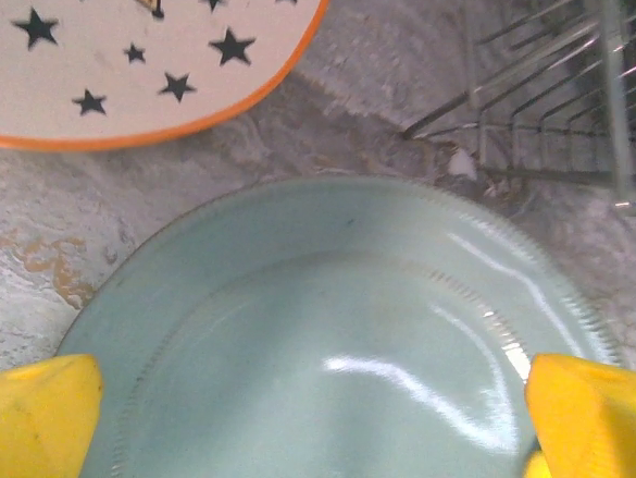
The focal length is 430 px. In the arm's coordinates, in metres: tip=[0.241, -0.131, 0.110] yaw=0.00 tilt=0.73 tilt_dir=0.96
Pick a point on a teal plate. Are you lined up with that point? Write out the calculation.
Teal plate: pixel (337, 326)
Going straight down, the gripper lands at: (230, 339)
Offset right in the picture ≈ 0.038 m
Offset up in the picture ≈ 0.004 m
Picture right, in the arm's axes = (cos(yaw), sin(yaw)) = (cos(0.00), sin(0.00)) = (1.000, 0.000)
Picture up, in the arm's axes = (-sin(yaw), cos(yaw)) = (0.000, 1.000)
Move = offset right × picture right + offset up × picture up = 0.038 × (1.000, 0.000) + 0.004 × (0.000, 1.000) = (0.038, 0.004) m
Goal = tip + move = (0.241, -0.131) + (0.038, 0.004) = (0.279, -0.127) m
Distance to move = √(0.038² + 0.004²) = 0.038 m
Lined up (within 0.02 m)? 0.038 ≥ 0.02, so no
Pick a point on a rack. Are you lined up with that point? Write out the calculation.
Rack: pixel (561, 108)
Going straight down, the gripper lands at: (230, 339)
Offset right in the picture ≈ 0.245 m
Offset up in the picture ≈ 0.139 m
Picture right, in the arm's axes = (cos(yaw), sin(yaw)) = (cos(0.00), sin(0.00)) = (1.000, 0.000)
Picture up, in the arm's axes = (-sin(yaw), cos(yaw)) = (0.000, 1.000)
Move = offset right × picture right + offset up × picture up = 0.245 × (1.000, 0.000) + 0.139 × (0.000, 1.000) = (0.245, 0.139) m
Goal = tip + move = (0.241, -0.131) + (0.245, 0.139) = (0.486, 0.008) m
Distance to move = √(0.245² + 0.139²) = 0.282 m
Lined up (within 0.02 m)? 0.282 ≥ 0.02, so no
